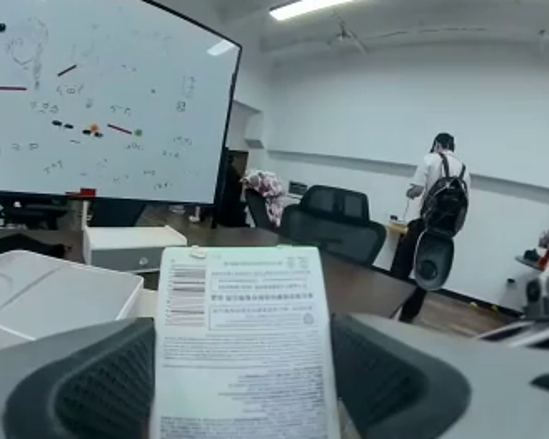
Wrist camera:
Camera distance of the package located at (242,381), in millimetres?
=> About 85 millimetres.
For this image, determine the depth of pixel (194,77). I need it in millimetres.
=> About 1038 millimetres.
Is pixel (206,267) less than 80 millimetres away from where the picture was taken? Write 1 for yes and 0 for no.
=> 0
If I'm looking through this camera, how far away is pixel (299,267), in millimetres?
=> About 103 millimetres.
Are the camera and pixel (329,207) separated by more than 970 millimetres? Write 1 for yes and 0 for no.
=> 1
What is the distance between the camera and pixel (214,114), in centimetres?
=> About 117.6 centimetres.
